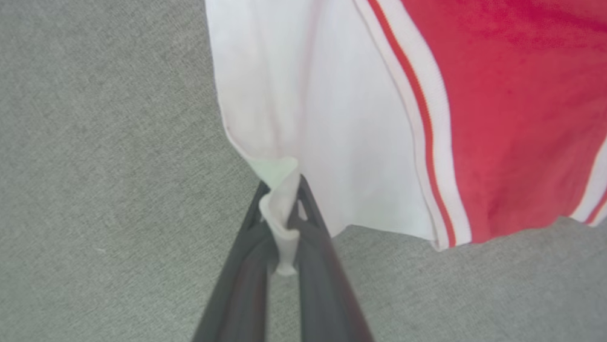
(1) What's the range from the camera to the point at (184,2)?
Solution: About 0.141 meters.
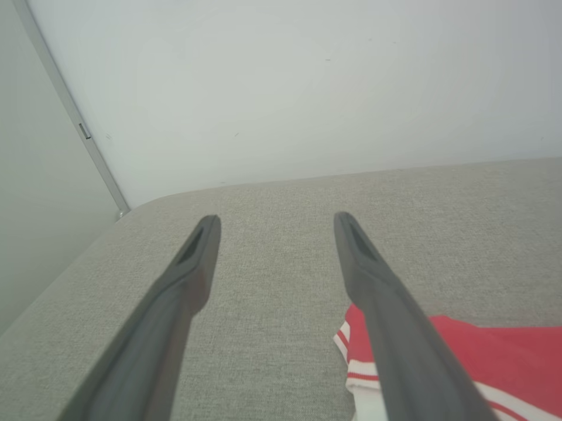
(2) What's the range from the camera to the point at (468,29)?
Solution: About 0.458 meters.
